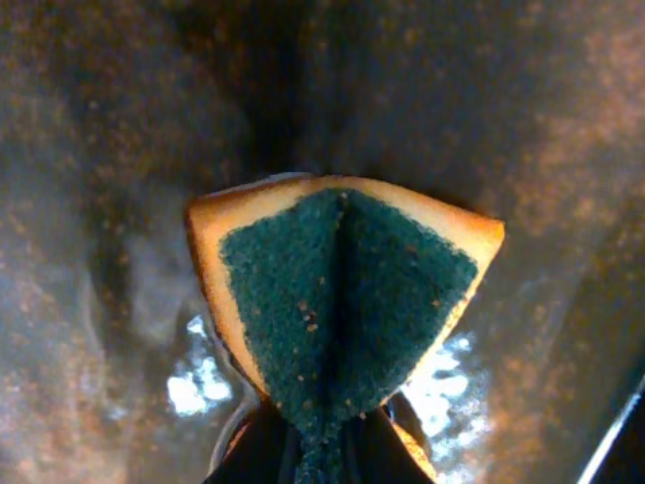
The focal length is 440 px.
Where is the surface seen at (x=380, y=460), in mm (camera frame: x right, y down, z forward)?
(8, 30, 59)

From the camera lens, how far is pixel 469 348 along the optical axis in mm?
105

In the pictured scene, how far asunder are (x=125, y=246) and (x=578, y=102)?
0.315 ft

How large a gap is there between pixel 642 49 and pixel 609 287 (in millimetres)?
52

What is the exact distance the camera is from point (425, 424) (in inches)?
4.37

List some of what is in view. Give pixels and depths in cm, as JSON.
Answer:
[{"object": "sponge", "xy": [343, 289], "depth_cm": 8.1}]

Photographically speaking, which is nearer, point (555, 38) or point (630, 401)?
point (555, 38)

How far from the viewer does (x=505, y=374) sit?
4.30 inches

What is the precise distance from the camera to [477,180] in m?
0.090

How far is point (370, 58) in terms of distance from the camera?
7.8 cm

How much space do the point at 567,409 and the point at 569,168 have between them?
6.6cm

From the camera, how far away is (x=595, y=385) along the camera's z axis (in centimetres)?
11.3

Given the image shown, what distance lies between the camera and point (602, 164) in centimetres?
9.1

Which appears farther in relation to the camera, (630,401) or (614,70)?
(630,401)

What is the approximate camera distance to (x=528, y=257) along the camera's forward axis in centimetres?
9.8

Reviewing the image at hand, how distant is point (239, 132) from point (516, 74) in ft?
0.176

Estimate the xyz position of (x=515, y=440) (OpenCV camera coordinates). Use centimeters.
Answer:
(5.2, 5.3, 11.7)

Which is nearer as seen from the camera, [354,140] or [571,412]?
[354,140]
